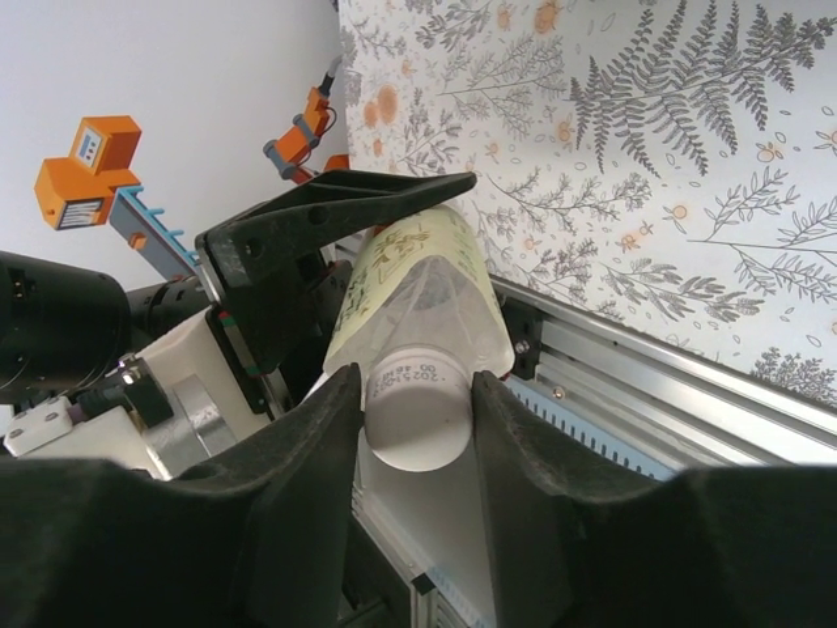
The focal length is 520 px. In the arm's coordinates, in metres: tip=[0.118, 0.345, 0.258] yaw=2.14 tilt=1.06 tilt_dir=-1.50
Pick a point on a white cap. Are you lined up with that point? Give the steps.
White cap: pixel (416, 421)
Going straight down, the gripper lands at: (809, 244)
Offset right in the picture ≈ 0.017 m (measured in the arm's xy plane; from this camera angle, the point appears left of the landing spot)
Offset up in the picture ≈ -0.001 m
Picture right, in the arm's axes = (cos(yaw), sin(yaw)) = (cos(2.14), sin(2.14)) = (-0.539, 0.842)
Picture up, in the arm's axes = (-sin(yaw), cos(yaw)) = (-0.842, -0.539)
Move = offset right × picture right + offset up × picture up = 0.017 × (-0.539, 0.842) + (-0.001) × (-0.842, -0.539) = (-0.008, 0.015) m
Goal = tip + move = (0.118, 0.345) + (-0.008, 0.015) = (0.110, 0.360) m
Length of the move = √((-0.008)² + 0.015²) = 0.017 m
Lined up (within 0.02 m)? 0.017 < 0.02, so yes
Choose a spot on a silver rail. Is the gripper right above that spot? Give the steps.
Silver rail: pixel (654, 380)
Going straight down, the gripper lands at: (809, 244)
Offset right in the picture ≈ -0.065 m
Offset up in the picture ≈ -0.119 m
Picture right, in the arm's axes = (cos(yaw), sin(yaw)) = (cos(2.14), sin(2.14)) = (-0.539, 0.842)
Picture up, in the arm's axes = (-sin(yaw), cos(yaw)) = (-0.842, -0.539)
Move = offset right × picture right + offset up × picture up = -0.065 × (-0.539, 0.842) + (-0.119) × (-0.842, -0.539) = (0.135, 0.009) m
Goal = tip + move = (0.118, 0.345) + (0.135, 0.009) = (0.253, 0.354) m
Length of the move = √(0.135² + 0.009²) = 0.135 m
Lined up (within 0.02 m)? 0.135 ≥ 0.02, so no
